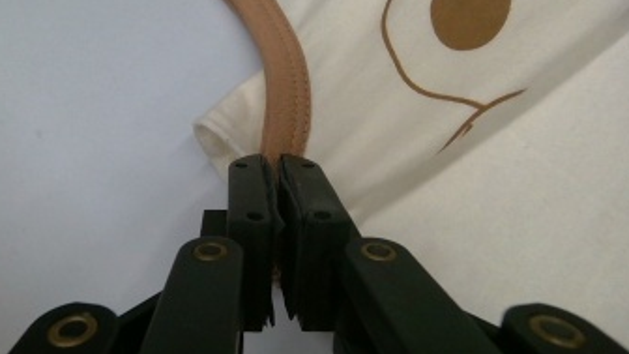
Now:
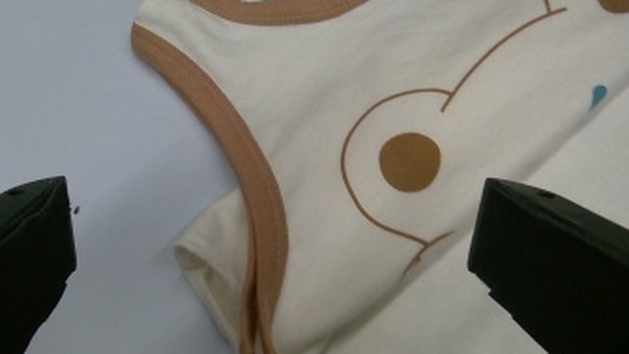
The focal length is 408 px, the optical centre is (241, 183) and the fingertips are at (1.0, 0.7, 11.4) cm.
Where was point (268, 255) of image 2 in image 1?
[283, 136]
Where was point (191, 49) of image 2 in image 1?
out of view
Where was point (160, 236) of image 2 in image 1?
[184, 127]
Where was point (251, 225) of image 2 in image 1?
[267, 103]
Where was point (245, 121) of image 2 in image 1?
out of view
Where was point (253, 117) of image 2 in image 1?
out of view
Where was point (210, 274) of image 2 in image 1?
[234, 160]
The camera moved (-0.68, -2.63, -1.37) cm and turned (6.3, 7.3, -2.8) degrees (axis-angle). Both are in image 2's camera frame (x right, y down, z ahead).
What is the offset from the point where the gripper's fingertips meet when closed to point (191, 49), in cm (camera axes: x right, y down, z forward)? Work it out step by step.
Same point in image 1: out of view, so can't triangulate
Estimated depth ≈ 17.9 cm
Right of the camera = (x − centre x) × depth ÷ focal length = (191 − 241) × 17.9 ÷ 408 = -2.2 cm
Down from the camera = (y − centre y) × depth ÷ focal length = (49 − 183) × 17.9 ÷ 408 = -5.9 cm
From the fingertips = (right, down, depth) − fingertips = (-2.2, -5.9, 17.9) − (1.0, 0.7, 11.4) = (-3.2, -6.6, 6.5) cm
Between the fingers? no
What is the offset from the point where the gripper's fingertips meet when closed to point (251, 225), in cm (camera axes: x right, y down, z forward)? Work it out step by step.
Same point in image 1: (267, 103)
Lens distortion: small
With the camera's turn undone = (267, 103) rotated by (-6.3, -7.3, 2.8) degrees = (218, 149)
Disparity in y = 149 − 225 = -76 px
Pixels from centre = 149 − 183 = -34 px
Depth = (focal length × move down − pixels from centre × move ahead) ÷ disparity = (408 × (-2.63) − (-34) × (-1.37)) ÷ (-76) = (-1073.04 − 46.58) ÷ (-76) = -1119.62 ÷ (-76) = 14.7 cm
Right of the camera = (x − centre x) × depth ÷ focal length = (251 − 241) × 14.7 ÷ 408 = 0.4 cm
Down from the camera = (y − centre y) × depth ÷ focal length = (225 − 183) × 14.7 ÷ 408 = 1.5 cm
From the fingertips = (right, down, depth) − fingertips = (0.4, 1.5, 14.7) − (1.0, 0.7, 11.4) = (-0.6, 0.8, 3.3) cm
Between the fingers? no
